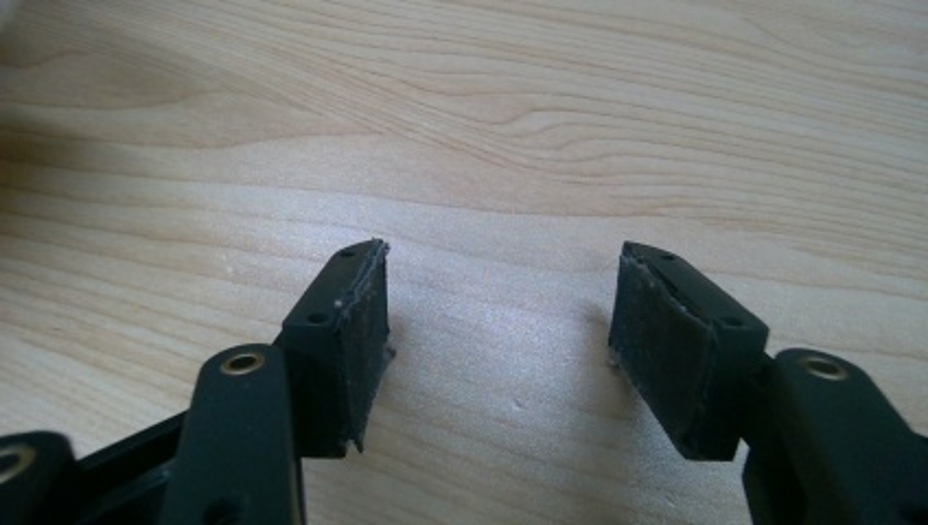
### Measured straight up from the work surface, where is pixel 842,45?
0.0 centimetres

